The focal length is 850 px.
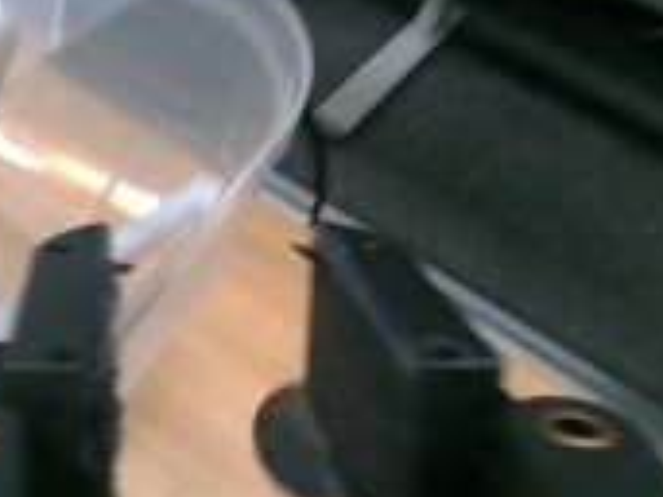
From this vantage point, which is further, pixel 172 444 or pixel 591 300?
pixel 591 300

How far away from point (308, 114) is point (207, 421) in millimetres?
1179

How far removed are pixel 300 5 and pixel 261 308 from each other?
1.41m

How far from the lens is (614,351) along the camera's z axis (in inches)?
52.60

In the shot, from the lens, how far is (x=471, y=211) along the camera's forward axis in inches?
56.27

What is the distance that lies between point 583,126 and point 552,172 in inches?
6.60

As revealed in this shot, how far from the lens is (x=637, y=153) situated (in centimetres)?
166.3

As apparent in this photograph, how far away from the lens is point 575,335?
1.33 metres

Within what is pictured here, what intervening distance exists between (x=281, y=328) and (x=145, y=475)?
82mm

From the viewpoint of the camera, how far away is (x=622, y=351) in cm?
134.1

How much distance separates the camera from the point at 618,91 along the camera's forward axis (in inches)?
69.82

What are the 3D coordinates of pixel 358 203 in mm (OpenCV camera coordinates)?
(36, -70, 1357)

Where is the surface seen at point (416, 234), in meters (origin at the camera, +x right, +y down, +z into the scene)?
(0.123, -0.022, 1.358)

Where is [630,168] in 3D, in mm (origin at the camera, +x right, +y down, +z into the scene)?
(507, -141, 1623)

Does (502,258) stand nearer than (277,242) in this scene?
No

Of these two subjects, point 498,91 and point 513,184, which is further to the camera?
point 498,91

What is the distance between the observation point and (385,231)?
1.34 m

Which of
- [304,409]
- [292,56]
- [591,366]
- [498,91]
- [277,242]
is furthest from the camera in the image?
[498,91]

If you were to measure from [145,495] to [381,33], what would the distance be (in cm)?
149.4

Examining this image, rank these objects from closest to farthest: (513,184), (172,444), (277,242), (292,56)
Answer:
1. (292,56)
2. (172,444)
3. (277,242)
4. (513,184)

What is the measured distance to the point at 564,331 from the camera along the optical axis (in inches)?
52.33

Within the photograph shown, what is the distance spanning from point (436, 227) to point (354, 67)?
14.60 inches

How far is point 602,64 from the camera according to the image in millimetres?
1819
